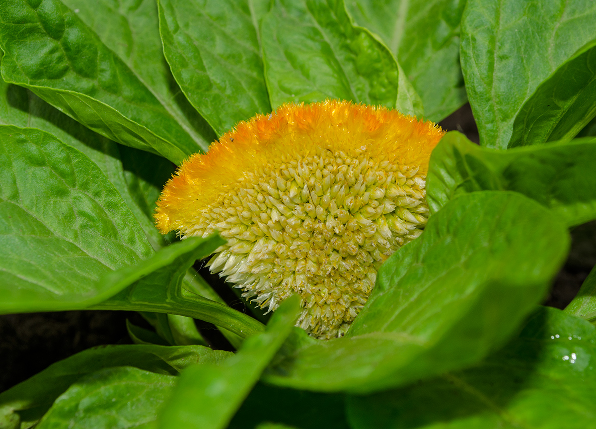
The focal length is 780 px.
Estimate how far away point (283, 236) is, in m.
0.193
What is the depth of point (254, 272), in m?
0.196
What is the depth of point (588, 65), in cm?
19.5
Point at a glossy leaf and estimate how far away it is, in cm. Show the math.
Position in the image: (438, 299)
Opposite edges: (279, 385), (558, 220)
Apparent span = √((558 − 279)² + (385 − 220)²) = 324 px
Physical span ≈ 6.3 cm
Depth = focal length × physical span / apparent span = 780 × 6.3 / 324 = 15.2 cm
